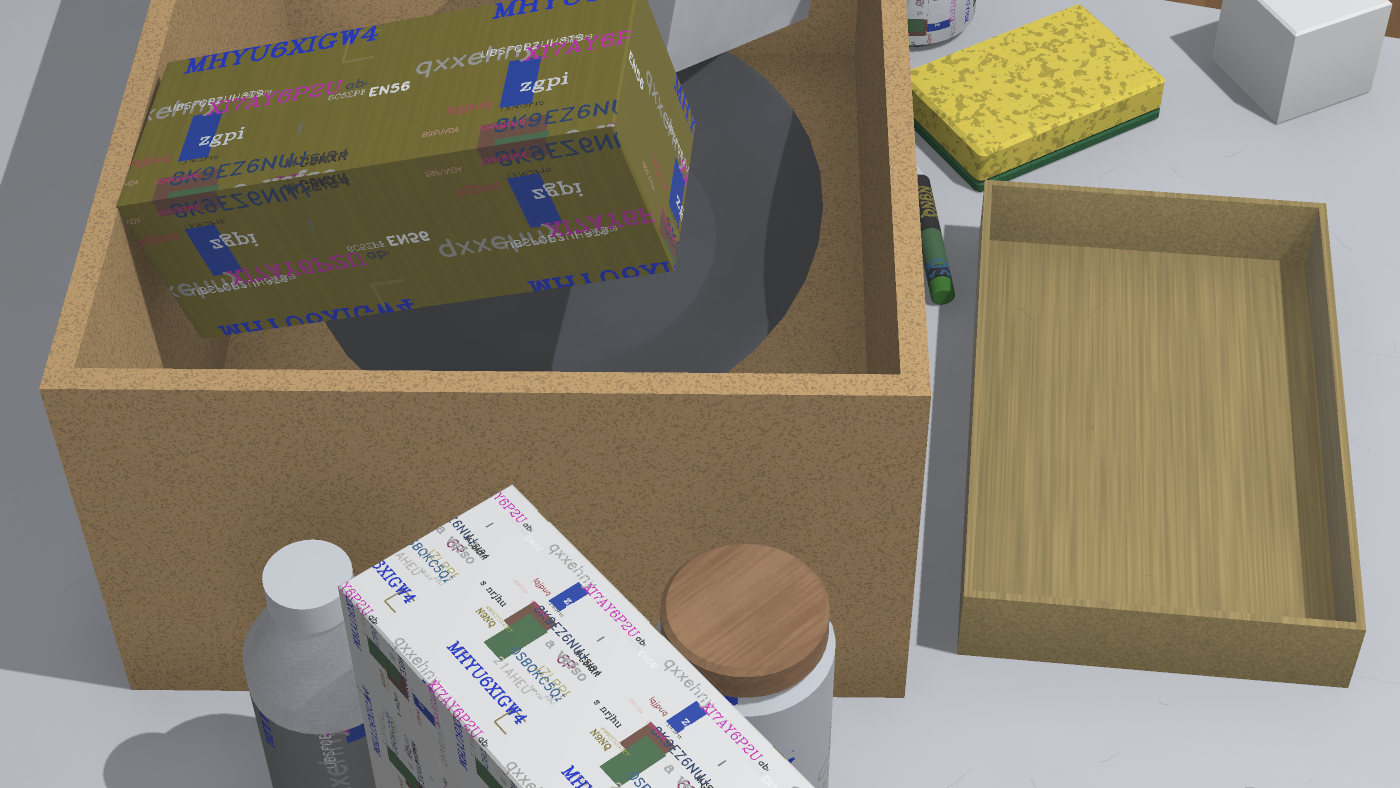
Is it the tray near (x=1159, y=438) or the box near (x=414, y=164) that's farther from the camera? Tell me briefly.
Answer: My answer is the tray.
Is it the block near (x=1300, y=50) or the bottle near (x=306, y=673) that's farther from the camera? Tell me briefly.
Answer: My answer is the block.
Is it the point at (x=970, y=118) or the point at (x=364, y=461) that's farther from the camera? Tell me briefly.
Answer: My answer is the point at (x=970, y=118).
Is it the point at (x=933, y=505) or the point at (x=1350, y=96) that's farther from the camera? Tell me briefly.
Answer: My answer is the point at (x=1350, y=96).
Give the depth of the point at (x=1205, y=571) relative to the camera. Answer in inches. Tell me briefly.
Answer: It's roughly 37.9 inches from the lens.
